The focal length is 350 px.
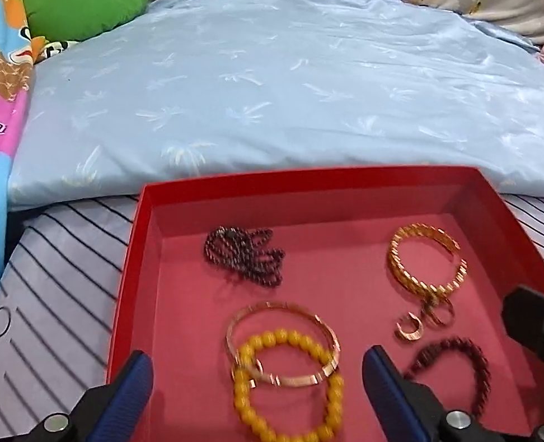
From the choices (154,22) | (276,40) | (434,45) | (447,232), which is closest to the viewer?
(447,232)

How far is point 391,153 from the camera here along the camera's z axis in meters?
0.258

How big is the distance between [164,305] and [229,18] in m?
0.614

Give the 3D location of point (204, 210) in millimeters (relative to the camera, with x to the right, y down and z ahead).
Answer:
(-45, -7, 228)

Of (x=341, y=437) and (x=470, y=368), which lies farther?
(x=470, y=368)

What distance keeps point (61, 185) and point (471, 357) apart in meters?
0.320

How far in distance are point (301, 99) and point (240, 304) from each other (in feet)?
0.694

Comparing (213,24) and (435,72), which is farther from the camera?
(213,24)

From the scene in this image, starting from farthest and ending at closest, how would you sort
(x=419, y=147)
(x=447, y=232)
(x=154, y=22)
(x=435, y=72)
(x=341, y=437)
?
(x=154, y=22)
(x=435, y=72)
(x=419, y=147)
(x=447, y=232)
(x=341, y=437)

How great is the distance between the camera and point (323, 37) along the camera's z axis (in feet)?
1.632

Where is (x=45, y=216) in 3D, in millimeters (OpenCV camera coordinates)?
(-203, -9, 262)

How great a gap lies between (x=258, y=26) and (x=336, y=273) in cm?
50.8

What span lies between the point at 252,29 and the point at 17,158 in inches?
17.02

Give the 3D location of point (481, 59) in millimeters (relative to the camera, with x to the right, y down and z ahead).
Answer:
(408, -326, 530)

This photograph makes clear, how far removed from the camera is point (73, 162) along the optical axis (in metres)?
0.250

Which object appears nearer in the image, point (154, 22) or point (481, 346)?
point (481, 346)

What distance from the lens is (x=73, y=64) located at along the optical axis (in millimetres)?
463

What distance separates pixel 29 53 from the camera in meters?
0.405

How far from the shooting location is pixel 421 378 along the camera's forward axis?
0.164 meters

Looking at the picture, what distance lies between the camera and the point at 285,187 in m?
0.226

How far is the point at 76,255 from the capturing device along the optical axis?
22.9cm

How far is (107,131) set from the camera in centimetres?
27.7

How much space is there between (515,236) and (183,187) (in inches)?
8.68
